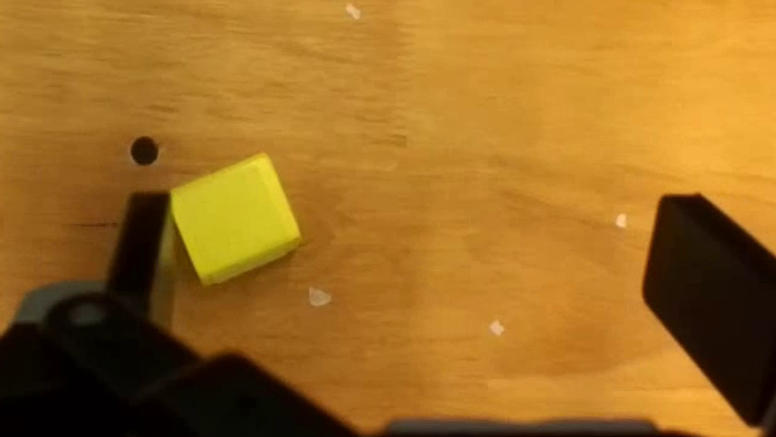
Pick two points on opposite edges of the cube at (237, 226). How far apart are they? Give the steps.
Physical size ~ 3.4 cm
Opposite edges: (215, 172), (255, 269)
Size in pixels = sqrt((255 - 215)**2 + (269 - 172)**2) = 105 px
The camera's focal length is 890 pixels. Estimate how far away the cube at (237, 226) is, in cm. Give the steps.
Distance = focal length * physical size / size in pixels = 890 * 3.4 / 105 = 28.8 cm
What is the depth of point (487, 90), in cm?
31.1
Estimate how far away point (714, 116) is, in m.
0.32
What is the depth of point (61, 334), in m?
0.11
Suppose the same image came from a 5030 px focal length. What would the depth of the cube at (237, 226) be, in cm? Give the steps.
Distance = focal length * physical size / size in pixels = 5030 * 3.4 / 105 = 162.9 cm
